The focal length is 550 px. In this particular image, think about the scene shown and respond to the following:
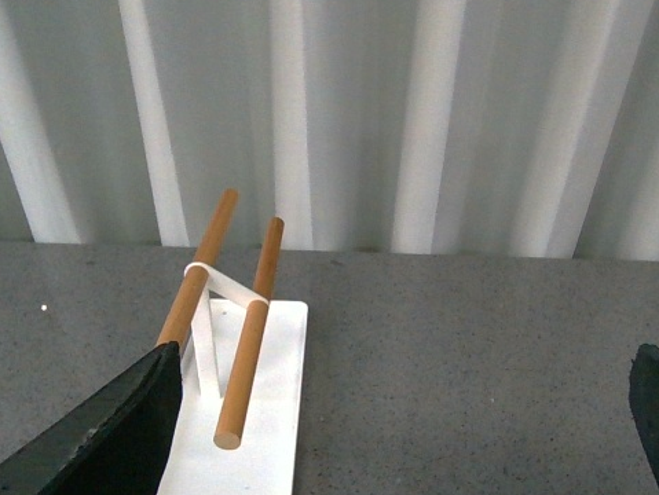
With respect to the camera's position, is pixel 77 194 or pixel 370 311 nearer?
pixel 370 311

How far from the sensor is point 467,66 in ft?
1.820

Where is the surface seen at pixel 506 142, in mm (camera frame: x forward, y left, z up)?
(633, -207, 123)

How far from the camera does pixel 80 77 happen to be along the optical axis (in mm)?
604

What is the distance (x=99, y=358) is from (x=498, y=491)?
35.9cm

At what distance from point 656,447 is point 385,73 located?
550mm

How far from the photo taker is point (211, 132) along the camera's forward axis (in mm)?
623

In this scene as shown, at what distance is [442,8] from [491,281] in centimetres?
29.9

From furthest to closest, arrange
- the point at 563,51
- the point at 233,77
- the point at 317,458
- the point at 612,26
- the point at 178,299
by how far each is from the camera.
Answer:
the point at 233,77 → the point at 563,51 → the point at 612,26 → the point at 317,458 → the point at 178,299

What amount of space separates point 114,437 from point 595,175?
64.8 cm

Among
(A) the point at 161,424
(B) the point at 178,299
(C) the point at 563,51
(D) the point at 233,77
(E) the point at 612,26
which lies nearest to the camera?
(A) the point at 161,424

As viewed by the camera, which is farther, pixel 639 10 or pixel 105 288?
pixel 105 288

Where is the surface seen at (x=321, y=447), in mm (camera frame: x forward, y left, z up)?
(426, 6, -156)

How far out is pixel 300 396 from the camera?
1.538 feet

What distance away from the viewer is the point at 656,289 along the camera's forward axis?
0.619m

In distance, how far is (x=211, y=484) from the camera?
0.395m

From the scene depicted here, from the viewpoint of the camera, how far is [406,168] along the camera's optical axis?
2.056 feet

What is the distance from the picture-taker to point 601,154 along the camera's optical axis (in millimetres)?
605

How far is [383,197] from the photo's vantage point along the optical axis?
678 millimetres

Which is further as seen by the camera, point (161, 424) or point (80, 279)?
point (80, 279)

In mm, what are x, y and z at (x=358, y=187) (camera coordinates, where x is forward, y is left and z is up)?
(660, -35, 72)

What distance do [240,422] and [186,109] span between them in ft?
1.278

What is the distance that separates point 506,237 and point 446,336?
0.227m
